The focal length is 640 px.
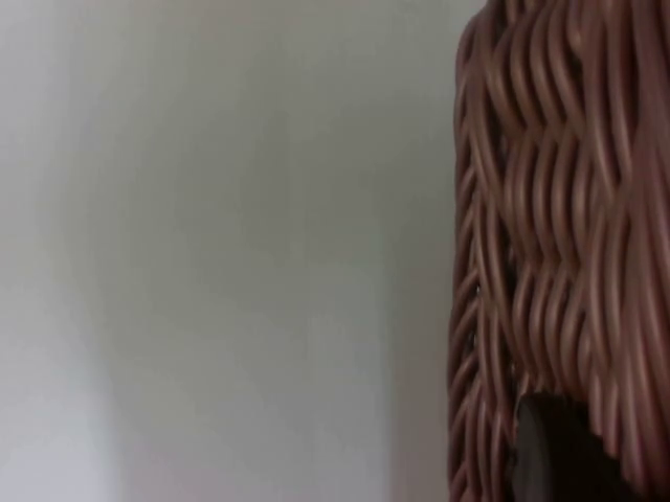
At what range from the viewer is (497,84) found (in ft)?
0.416

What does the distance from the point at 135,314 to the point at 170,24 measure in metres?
0.073

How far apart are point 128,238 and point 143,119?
3.0 centimetres

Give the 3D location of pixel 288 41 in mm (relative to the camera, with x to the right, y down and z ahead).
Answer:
(-14, -63, 184)

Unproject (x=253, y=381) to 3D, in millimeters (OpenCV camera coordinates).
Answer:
(-24, 34, 182)

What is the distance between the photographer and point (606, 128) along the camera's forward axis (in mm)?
103

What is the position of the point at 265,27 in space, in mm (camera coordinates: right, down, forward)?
(-20, -65, 179)

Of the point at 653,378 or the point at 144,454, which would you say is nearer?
the point at 653,378

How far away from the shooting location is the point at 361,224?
20.3 cm

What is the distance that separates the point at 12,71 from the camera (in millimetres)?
142

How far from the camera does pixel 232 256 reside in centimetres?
17.7

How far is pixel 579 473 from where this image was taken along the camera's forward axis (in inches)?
3.31

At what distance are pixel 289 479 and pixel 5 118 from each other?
0.404ft

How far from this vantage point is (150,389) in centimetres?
16.5

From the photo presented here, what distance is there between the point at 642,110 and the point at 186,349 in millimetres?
122

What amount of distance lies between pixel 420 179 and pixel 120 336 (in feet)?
0.359

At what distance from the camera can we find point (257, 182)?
0.180 metres

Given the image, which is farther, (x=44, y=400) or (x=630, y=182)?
(x=44, y=400)

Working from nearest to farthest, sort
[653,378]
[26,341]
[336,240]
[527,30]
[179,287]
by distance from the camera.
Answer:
[653,378]
[527,30]
[26,341]
[179,287]
[336,240]

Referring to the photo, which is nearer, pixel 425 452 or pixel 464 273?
pixel 464 273

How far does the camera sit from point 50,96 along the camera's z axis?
0.147m

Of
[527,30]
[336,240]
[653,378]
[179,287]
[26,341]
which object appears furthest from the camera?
[336,240]
